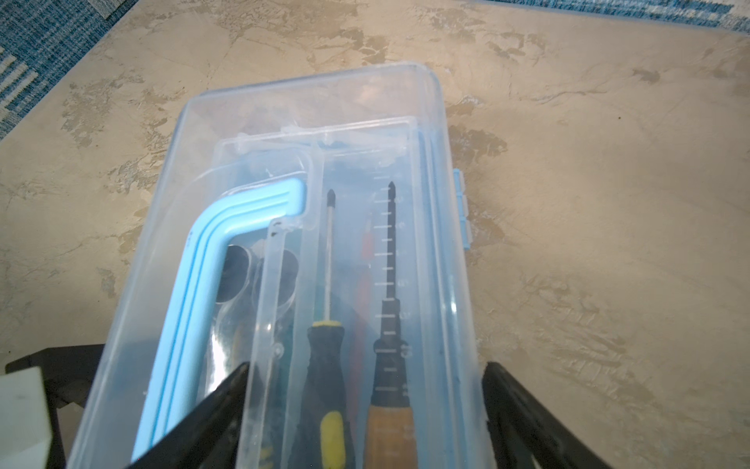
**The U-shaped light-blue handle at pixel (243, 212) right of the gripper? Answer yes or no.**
no

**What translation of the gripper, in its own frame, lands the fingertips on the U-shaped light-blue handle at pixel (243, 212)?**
2.1 in to the left, 1.7 in up and 1.8 in forward

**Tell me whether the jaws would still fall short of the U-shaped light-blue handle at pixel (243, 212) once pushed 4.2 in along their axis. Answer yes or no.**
no

